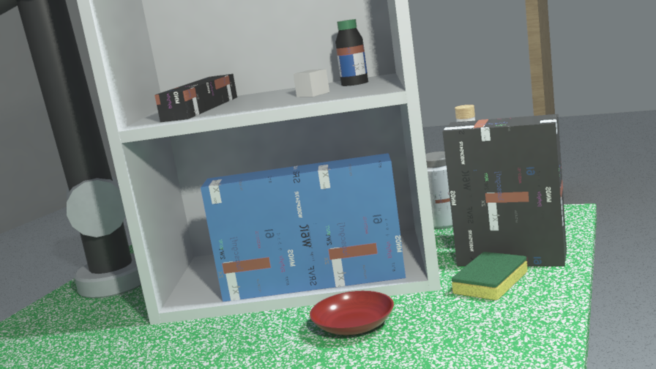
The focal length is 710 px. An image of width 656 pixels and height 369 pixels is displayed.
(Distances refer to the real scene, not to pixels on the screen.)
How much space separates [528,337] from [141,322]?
1.856ft

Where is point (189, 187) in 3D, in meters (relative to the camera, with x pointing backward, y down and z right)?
(-1.249, 0.006, -0.245)

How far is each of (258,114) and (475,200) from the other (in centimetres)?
34.9

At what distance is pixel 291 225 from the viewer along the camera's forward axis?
1.025 m

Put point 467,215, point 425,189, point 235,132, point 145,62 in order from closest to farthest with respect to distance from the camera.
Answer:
point 425,189, point 467,215, point 145,62, point 235,132

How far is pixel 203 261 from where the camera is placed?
125.2 cm

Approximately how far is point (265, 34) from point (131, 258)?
45.8cm

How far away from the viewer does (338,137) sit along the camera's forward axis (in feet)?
3.989

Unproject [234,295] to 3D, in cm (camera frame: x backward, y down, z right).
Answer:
(-105.4, 16.5, -13.9)

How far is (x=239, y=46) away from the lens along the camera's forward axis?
1.183m

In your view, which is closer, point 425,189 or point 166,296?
point 425,189

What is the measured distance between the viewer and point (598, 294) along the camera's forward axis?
7.881ft

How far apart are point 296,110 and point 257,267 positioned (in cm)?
24.3

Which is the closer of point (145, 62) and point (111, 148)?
point (111, 148)

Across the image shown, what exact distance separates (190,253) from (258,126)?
0.259 m

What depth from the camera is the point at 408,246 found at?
1172 millimetres

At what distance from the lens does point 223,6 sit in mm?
1168

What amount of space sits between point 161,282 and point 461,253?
0.462 metres

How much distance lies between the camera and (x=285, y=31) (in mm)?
1174

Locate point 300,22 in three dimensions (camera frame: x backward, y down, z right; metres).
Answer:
(-1.169, -0.268, -0.045)

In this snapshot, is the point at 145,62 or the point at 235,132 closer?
the point at 145,62

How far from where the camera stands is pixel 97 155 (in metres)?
1.173

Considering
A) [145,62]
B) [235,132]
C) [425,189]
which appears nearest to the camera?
[425,189]
